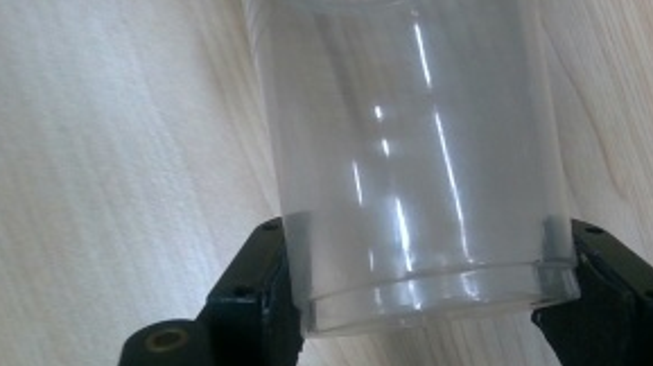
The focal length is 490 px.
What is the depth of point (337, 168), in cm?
7.8
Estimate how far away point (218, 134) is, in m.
0.16
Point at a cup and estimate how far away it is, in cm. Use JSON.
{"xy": [396, 41], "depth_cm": 7.5}
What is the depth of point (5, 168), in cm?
15.8
